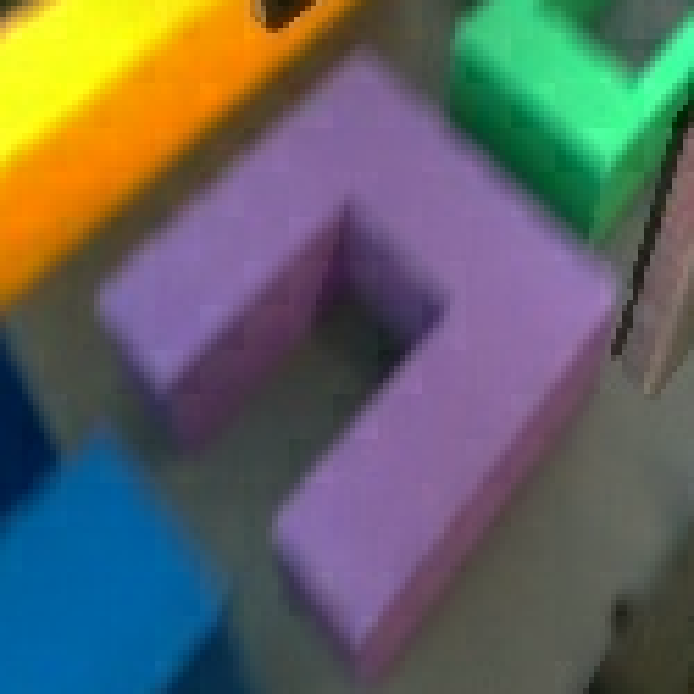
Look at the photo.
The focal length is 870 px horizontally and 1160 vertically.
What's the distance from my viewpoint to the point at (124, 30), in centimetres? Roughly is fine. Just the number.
26

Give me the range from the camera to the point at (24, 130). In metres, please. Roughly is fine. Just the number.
0.25

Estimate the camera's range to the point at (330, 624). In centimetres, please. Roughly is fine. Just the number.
21

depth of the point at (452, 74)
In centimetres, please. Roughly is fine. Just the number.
28

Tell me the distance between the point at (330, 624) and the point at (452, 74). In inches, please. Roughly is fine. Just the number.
6

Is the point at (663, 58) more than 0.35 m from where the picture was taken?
no

